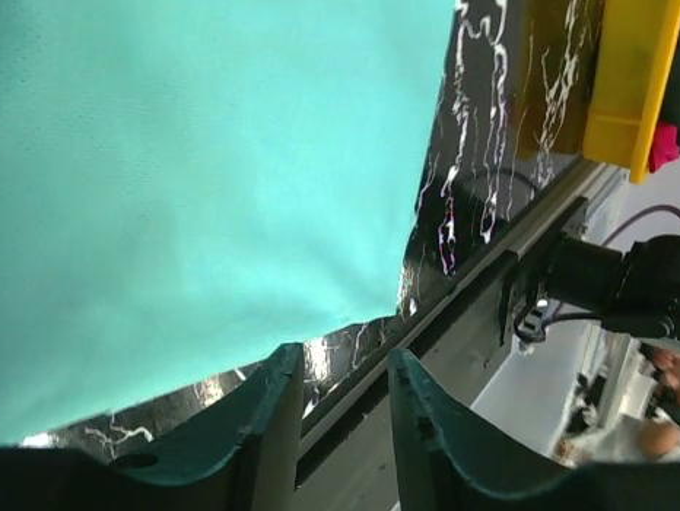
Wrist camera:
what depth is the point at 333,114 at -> About 205 mm
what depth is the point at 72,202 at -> About 138 mm
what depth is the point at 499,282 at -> About 474 mm
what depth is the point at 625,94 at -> About 502 mm
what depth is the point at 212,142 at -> About 166 mm
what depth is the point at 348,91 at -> About 208 mm
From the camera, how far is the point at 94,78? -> About 133 mm
